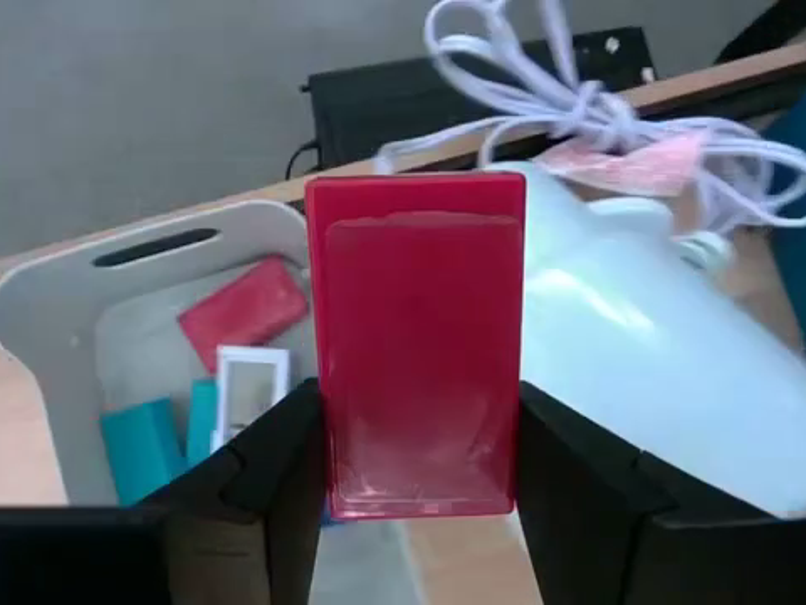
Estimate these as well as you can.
Does the red rectangular block measure wider than 4.5cm across? no
Sanity check: how long is the red rectangular block really? Report lengths in cm. approximately 5.8cm
Roughly how far is the bin at column 73, row 336 from the red rectangular block at column 418, row 288 in the actual scene? Report lengths in cm. approximately 23.8cm
Tell which is farther away: the bin or the red rectangular block. the bin
